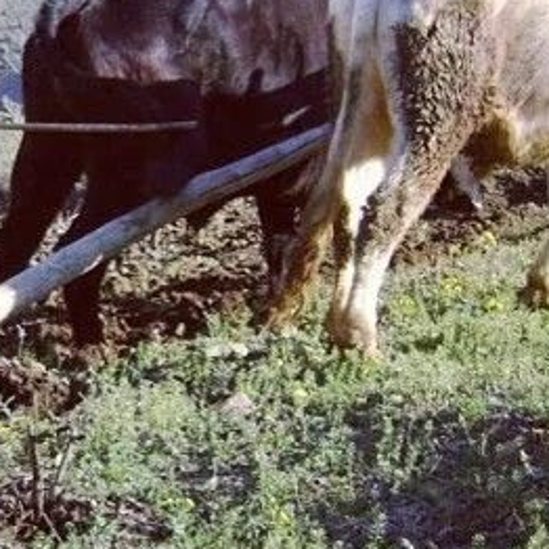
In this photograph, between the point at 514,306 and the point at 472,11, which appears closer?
the point at 472,11

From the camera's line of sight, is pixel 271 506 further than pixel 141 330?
No

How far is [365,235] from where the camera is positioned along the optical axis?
18.0 feet

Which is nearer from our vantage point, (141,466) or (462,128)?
(141,466)

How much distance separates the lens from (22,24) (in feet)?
125

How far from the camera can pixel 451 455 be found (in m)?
4.42

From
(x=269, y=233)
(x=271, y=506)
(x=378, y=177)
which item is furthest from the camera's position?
(x=269, y=233)

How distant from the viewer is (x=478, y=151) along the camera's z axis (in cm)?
595

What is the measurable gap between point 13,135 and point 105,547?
18.0 metres

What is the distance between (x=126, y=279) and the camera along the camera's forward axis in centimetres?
776

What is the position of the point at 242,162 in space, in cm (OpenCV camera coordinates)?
(-16, -55, 616)

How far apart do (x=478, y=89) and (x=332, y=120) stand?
3.28 feet

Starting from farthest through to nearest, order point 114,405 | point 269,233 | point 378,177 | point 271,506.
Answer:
point 269,233, point 378,177, point 114,405, point 271,506

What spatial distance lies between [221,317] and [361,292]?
1.08m

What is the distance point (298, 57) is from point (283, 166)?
68cm

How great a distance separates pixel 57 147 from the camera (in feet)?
19.9

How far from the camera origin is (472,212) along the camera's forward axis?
8.51 metres

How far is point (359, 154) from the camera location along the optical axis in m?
5.69

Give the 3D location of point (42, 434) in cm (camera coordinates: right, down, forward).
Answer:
(-86, 60, 469)

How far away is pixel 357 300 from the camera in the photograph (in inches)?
219

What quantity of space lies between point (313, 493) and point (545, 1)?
260 centimetres

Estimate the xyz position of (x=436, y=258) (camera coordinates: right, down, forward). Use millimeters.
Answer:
(963, -98, 7612)

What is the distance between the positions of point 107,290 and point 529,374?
3120mm
